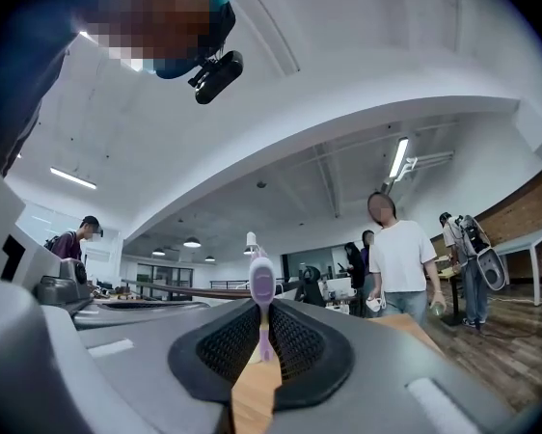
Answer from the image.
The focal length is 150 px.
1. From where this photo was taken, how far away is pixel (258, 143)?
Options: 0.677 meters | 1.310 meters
1.310 meters
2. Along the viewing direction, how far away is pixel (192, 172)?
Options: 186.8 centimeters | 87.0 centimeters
186.8 centimeters
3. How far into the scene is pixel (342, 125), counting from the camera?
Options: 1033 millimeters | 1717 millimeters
1033 millimeters
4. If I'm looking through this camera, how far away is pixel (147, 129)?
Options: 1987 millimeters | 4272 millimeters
1987 millimeters
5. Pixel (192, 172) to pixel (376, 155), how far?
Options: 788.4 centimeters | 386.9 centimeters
386.9 centimeters
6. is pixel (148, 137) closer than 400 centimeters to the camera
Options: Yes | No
Yes
